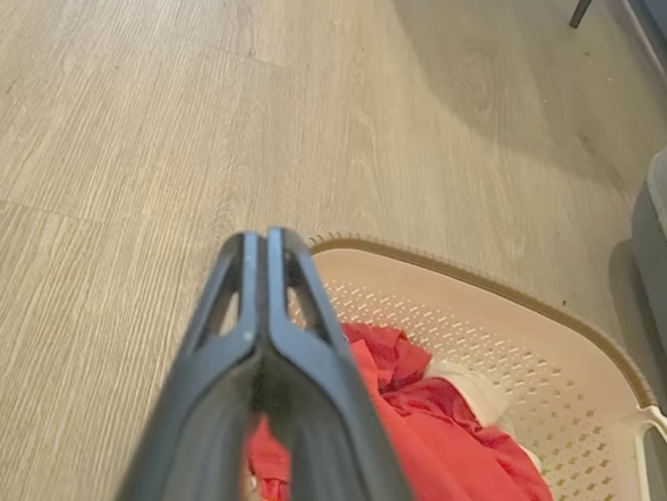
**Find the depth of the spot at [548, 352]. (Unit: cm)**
54.3 cm.

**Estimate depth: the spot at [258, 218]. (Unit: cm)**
The camera is 66.9 cm from the spot at [258, 218].

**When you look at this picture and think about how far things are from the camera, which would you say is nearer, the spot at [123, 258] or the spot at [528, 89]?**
Closer: the spot at [123, 258]

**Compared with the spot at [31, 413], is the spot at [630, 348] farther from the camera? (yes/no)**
Yes.

